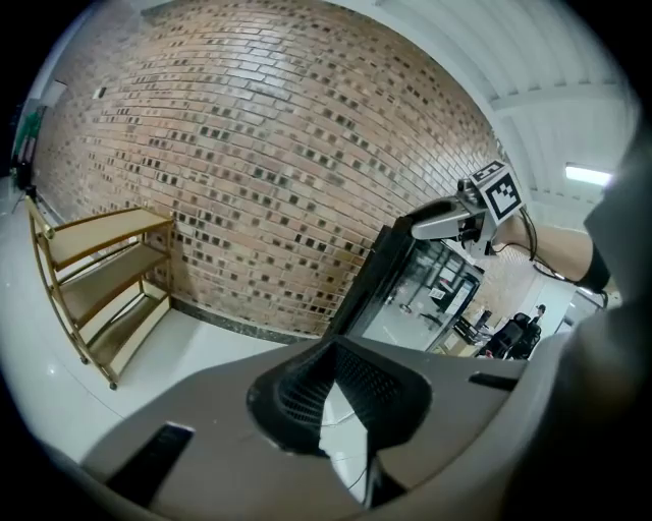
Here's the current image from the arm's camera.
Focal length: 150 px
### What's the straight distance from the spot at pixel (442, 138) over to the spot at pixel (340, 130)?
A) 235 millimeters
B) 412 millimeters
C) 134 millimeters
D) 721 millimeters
D)

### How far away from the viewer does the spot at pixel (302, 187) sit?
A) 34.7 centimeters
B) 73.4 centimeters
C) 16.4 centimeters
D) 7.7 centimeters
B)

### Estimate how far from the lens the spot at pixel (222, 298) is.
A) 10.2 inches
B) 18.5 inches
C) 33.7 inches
C)

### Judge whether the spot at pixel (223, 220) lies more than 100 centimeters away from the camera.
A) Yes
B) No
B)

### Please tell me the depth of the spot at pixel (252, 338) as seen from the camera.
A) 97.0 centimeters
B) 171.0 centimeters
A)

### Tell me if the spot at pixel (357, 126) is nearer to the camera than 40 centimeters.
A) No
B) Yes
A)

